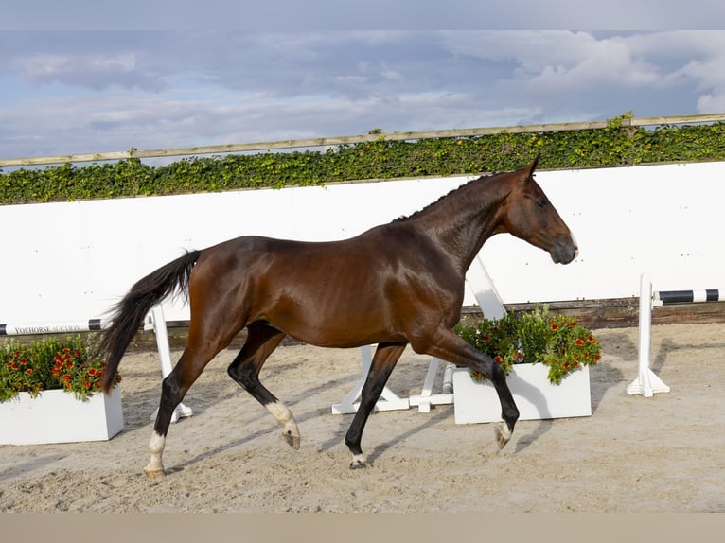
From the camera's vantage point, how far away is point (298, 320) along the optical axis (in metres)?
5.20

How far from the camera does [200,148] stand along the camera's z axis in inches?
421

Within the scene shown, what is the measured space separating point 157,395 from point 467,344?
14.4 ft

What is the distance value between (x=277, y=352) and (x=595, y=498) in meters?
6.65

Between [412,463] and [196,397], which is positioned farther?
[196,397]

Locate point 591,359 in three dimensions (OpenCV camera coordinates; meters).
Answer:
(1.90, 0.73, 6.21)

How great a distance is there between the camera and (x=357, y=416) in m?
5.37

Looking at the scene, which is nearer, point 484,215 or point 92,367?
point 484,215

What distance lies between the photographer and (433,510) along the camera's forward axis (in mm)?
4184

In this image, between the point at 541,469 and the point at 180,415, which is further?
the point at 180,415

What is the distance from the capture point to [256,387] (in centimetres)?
560

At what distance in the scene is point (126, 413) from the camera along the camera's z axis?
7477mm

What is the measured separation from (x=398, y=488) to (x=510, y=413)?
94 centimetres

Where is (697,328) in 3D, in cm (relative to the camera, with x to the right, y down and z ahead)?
(455, 78, 1015)

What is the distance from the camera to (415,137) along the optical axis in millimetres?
10656

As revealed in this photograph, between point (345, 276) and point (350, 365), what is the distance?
423 cm

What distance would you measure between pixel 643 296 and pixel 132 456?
4740 mm

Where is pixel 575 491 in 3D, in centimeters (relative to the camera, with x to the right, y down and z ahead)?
(126, 130, 439)

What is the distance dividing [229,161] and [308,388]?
13.6 ft

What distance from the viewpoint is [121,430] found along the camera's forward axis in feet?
22.2

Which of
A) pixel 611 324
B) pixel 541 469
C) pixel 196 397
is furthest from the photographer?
pixel 611 324

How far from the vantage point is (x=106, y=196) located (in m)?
10.9

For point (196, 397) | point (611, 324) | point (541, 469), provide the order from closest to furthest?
point (541, 469), point (196, 397), point (611, 324)
